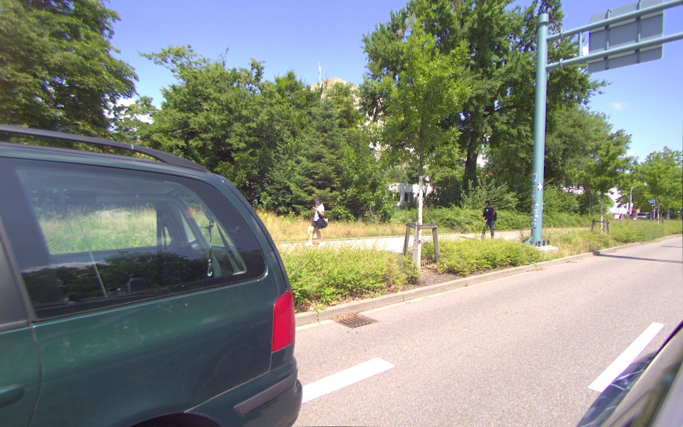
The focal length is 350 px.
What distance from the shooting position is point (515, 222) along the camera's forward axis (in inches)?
902

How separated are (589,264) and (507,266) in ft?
10.5

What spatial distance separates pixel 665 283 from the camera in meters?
7.51

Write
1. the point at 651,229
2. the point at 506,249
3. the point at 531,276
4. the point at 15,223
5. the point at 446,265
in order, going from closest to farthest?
the point at 15,223 < the point at 446,265 < the point at 531,276 < the point at 506,249 < the point at 651,229

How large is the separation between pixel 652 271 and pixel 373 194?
450 inches

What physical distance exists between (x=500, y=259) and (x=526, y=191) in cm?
1797

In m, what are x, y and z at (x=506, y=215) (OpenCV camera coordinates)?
(10.54, 0.37, 22.01)

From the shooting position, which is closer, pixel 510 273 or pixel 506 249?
pixel 510 273

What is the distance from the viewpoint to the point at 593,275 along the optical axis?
8.40m

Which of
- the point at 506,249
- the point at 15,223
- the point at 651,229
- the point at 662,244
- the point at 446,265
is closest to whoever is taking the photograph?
the point at 15,223

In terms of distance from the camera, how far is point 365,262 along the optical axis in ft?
21.2

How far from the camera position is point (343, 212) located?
1829cm

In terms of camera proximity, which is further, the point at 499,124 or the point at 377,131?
the point at 499,124

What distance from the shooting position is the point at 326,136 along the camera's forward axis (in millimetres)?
19829

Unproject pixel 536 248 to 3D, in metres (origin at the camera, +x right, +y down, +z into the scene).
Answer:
(5.80, 1.08, 10.27)

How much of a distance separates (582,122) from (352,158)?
25.4m

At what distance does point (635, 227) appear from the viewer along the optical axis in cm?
1785

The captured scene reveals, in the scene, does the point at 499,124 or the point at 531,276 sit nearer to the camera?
the point at 531,276

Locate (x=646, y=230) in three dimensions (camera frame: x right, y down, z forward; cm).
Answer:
(1630, 104, 1859)

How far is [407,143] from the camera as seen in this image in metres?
7.93

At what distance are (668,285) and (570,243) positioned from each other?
5028 mm

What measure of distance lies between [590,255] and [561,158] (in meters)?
23.5

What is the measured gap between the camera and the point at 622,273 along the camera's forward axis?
8732 mm
